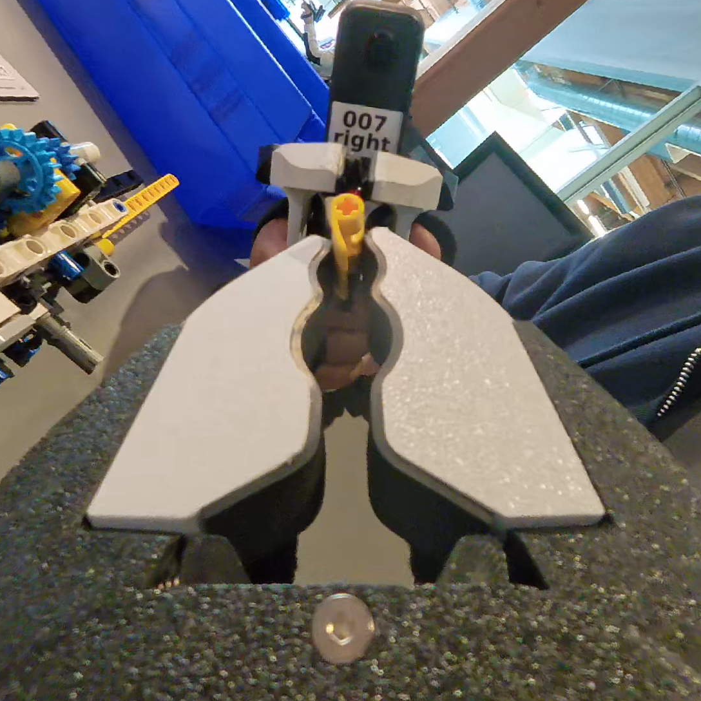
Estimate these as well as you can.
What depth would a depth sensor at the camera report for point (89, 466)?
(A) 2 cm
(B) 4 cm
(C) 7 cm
(C)
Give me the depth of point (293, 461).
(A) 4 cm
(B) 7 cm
(B)
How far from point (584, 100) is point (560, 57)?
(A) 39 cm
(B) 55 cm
(A)
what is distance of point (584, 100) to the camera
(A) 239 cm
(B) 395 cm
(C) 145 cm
(B)
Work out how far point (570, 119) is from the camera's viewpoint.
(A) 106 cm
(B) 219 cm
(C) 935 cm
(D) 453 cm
(D)
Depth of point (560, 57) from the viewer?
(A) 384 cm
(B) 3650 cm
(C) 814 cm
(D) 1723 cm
(A)
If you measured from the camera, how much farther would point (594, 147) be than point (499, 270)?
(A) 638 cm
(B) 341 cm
(B)
